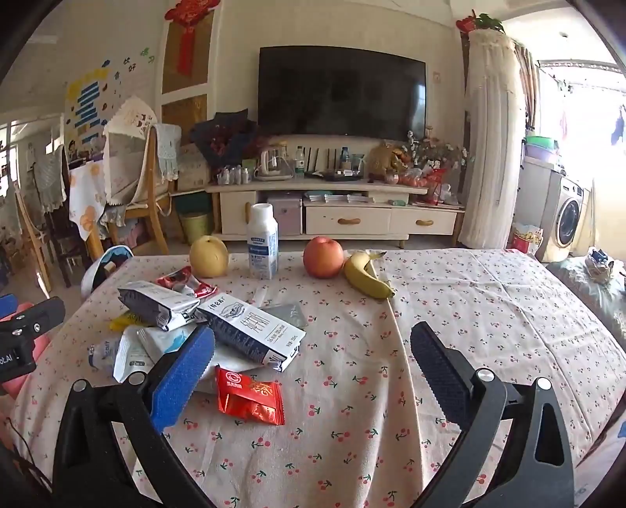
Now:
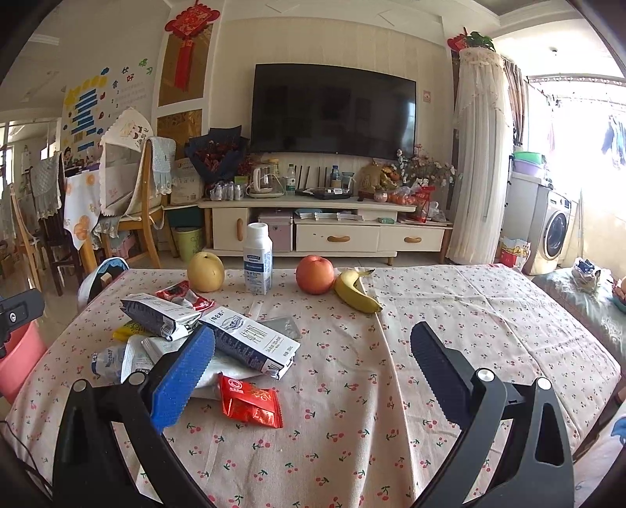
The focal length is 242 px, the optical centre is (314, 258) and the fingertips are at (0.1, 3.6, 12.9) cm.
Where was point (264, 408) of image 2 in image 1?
[265, 404]
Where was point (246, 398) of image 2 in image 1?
[245, 394]
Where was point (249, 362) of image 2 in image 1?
[249, 353]
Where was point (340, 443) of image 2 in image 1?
[346, 443]
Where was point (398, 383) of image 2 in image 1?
[410, 376]
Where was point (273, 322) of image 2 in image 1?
[278, 309]
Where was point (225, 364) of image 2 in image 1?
[224, 355]
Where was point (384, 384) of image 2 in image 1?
[396, 378]
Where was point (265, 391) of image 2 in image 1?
[266, 384]
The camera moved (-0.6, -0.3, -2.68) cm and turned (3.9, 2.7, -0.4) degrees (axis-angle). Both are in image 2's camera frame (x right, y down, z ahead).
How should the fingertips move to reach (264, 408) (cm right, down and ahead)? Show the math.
Same point in image 1: (265, 404)
Lens distortion: too large to triangulate
Estimated depth ≈ 21.6 cm
Right of the camera ≈ -5.3 cm
Down from the camera ≈ 15.9 cm
Offset = (right, down, depth) - fingertips = (-5.3, 15.9, 21.6) - (0.1, 3.6, 12.9) = (-5.4, 12.3, 8.7) cm
Would the fingertips close on that exact spot? no
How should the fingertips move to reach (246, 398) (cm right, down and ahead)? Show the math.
Same point in image 1: (245, 394)
Lens distortion: too large to triangulate
Estimated depth ≈ 20.8 cm
Right of the camera ≈ -6.9 cm
Down from the camera ≈ 14.2 cm
Offset = (right, down, depth) - fingertips = (-6.9, 14.2, 20.8) - (0.1, 3.6, 12.9) = (-7.0, 10.6, 7.9) cm
Would the fingertips close on that exact spot? no
